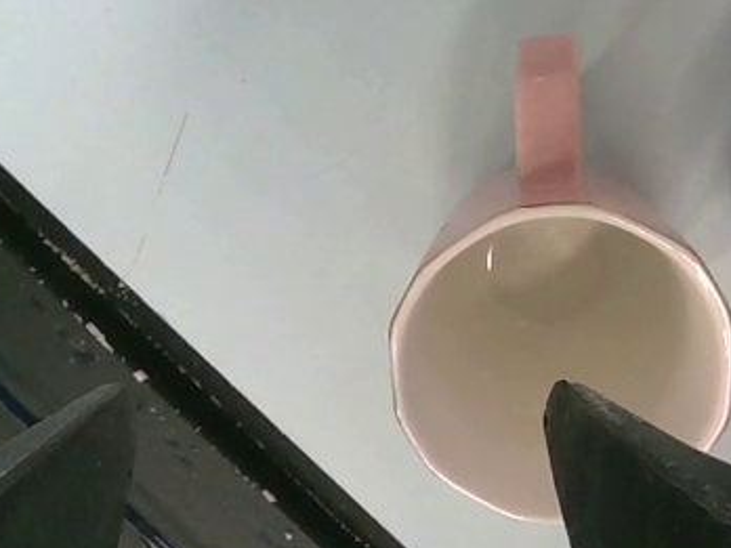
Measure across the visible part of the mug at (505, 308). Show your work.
Physical size ≈ 7.2 cm
Edges: (393, 375), (656, 220)
Size in the image = sqrt((656 - 393)^2 + (375 - 220)^2) = 305 px
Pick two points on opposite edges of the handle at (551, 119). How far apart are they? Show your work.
Physical size ≈ 1.5 cm
Edges: (515, 119), (580, 119)
Size in the image = 580 - 515 = 65 px
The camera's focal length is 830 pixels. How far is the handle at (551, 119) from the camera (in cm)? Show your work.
Depth = focal length * physical size / size in the image = 830 * 1.5 / 65 = 19.2 cm
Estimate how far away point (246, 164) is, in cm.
31.5
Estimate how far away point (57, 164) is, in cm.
33.2
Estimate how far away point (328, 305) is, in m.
0.327
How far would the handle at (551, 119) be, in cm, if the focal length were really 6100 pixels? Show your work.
Depth = focal length * physical size / size in the image = 6100 * 1.5 / 65 = 140.8 cm
